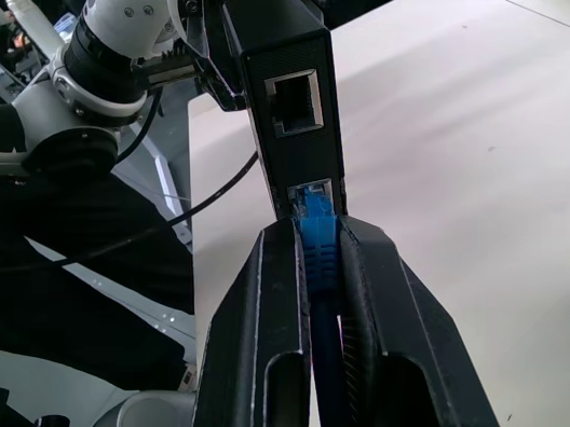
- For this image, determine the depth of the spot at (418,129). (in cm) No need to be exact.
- 35cm.
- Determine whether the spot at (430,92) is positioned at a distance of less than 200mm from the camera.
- No.
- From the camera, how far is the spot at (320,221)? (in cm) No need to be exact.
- 9cm.
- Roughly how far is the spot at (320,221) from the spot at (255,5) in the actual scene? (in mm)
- 61mm.
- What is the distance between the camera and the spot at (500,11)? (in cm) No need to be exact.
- 42cm.
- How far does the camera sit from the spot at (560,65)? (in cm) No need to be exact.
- 34cm.
